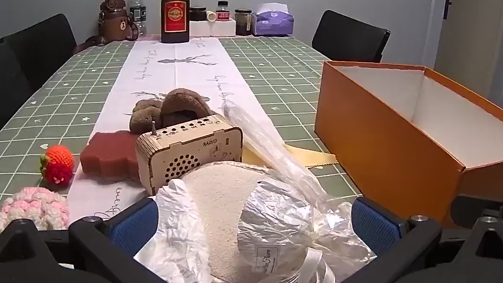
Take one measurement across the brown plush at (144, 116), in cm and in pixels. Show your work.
Real size ≈ 4.1 cm
Endpoints: (130, 118), (160, 114)
Size in pixels = √((160 - 130)² + (118 - 114)²) = 30 px
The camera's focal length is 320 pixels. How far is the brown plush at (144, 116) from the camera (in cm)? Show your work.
Depth = focal length × real size / size in pixels = 320 × 4.1 / 30 = 43.7 cm
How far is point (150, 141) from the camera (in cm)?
31.3
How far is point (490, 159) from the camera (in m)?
0.377
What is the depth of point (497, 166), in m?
0.228
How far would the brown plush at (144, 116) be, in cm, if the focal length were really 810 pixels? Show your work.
Depth = focal length × real size / size in pixels = 810 × 4.1 / 30 = 110.7 cm
